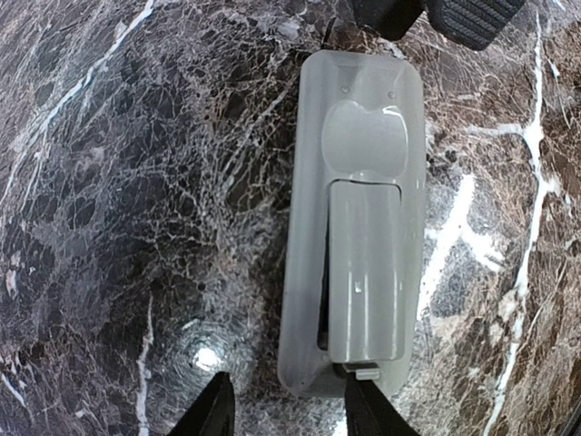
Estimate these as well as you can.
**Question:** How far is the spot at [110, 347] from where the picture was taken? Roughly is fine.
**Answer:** roughly 12 centimetres

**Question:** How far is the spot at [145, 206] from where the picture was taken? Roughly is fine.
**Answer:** roughly 13 centimetres

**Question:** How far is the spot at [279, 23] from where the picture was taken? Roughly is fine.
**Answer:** roughly 13 centimetres

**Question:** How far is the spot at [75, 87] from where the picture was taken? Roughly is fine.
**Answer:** roughly 13 centimetres

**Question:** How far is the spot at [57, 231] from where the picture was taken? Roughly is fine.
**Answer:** roughly 13 centimetres

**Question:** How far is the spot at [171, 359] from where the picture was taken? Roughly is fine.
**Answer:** roughly 12 centimetres

